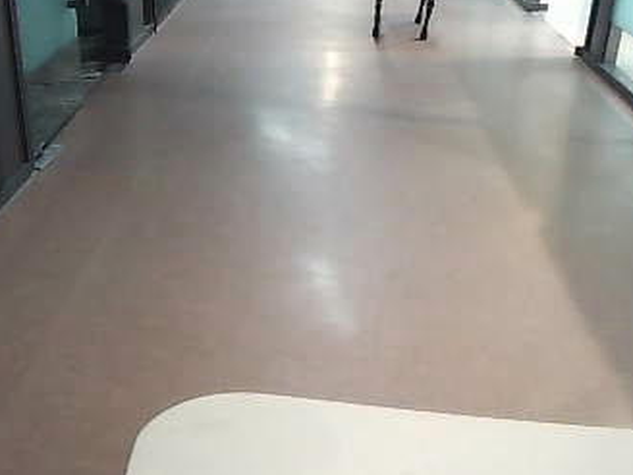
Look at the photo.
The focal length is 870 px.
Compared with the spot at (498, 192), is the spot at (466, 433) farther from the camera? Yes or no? No.
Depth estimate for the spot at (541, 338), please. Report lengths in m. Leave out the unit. 2.05
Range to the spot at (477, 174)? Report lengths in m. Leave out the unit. 3.07
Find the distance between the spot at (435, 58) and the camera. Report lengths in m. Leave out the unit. 4.64
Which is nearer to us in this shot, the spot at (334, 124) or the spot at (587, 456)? spot at (587, 456)
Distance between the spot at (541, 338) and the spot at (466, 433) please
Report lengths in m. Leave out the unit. 1.72
